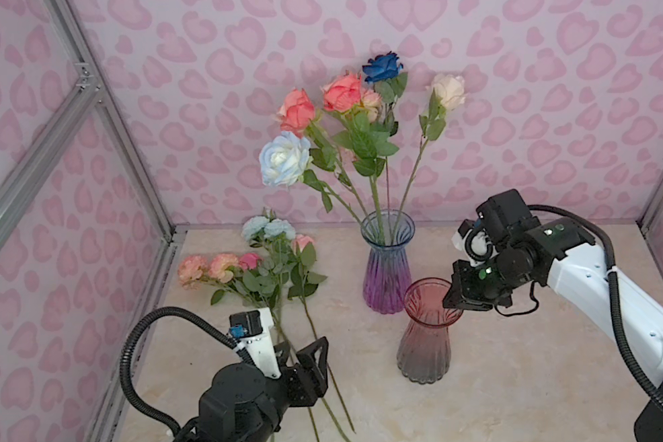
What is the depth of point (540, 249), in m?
0.61
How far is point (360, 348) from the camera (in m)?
1.02
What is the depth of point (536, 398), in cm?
94.9
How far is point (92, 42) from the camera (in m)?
0.92
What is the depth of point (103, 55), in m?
0.94
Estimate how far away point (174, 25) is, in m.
0.90
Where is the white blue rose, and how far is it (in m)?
(283, 159), 0.704 m
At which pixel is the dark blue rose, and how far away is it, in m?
(385, 70), 0.870 m
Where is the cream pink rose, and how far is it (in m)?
(448, 91), 0.868 m
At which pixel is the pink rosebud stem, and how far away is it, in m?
(305, 282), 1.106 m
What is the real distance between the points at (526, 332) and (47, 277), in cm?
89.4
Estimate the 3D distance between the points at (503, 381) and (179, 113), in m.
0.84
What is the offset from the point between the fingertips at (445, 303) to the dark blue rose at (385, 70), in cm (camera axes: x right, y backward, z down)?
-10.1, -1.9, -40.1
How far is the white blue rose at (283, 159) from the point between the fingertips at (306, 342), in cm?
26.5
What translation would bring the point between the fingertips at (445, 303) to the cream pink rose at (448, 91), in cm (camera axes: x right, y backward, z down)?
0.7, -1.7, -36.5
